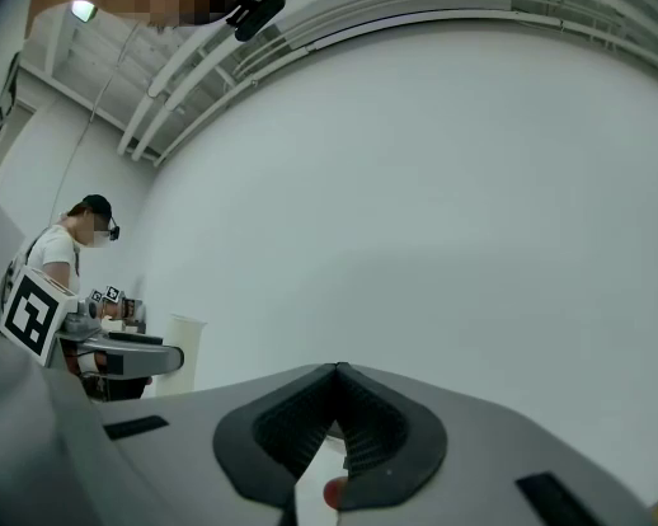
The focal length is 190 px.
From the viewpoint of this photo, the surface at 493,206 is 25 cm away.
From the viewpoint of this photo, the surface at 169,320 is 17 cm away.
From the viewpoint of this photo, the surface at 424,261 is 28 cm away.
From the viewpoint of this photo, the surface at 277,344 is 35 cm away.
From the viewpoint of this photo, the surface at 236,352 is 39 cm away.
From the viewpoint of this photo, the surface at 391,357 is 27 cm away.
